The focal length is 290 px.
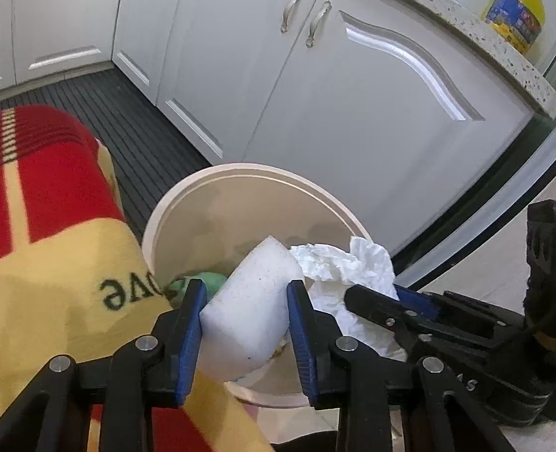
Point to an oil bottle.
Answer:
(516, 13)

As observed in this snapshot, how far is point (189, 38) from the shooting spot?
0.691 metres

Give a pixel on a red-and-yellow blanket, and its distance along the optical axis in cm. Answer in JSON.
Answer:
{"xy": [11, 241], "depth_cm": 11.5}

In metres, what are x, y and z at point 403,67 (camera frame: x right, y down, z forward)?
(0.224, -0.267, 0.418)

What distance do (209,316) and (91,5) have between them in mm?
1295

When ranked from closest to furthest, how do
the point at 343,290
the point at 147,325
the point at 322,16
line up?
the point at 147,325, the point at 343,290, the point at 322,16

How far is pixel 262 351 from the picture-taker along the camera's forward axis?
4.19 inches

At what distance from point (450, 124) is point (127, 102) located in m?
1.078

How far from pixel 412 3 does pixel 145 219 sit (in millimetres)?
784

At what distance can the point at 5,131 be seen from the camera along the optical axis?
14.9cm

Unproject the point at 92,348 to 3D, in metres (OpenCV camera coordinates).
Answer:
(-0.088, 0.061, 0.112)

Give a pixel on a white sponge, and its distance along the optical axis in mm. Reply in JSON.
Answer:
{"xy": [249, 303], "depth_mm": 107}

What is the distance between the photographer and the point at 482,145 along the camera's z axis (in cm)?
39.0

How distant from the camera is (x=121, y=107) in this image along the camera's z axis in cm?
93.4

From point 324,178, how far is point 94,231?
1.776 feet

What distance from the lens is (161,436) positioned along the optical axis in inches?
4.09

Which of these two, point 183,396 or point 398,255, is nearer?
point 183,396

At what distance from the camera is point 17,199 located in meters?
0.129

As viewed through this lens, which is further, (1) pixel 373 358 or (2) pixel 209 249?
(2) pixel 209 249

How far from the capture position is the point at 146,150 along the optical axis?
33.91 inches
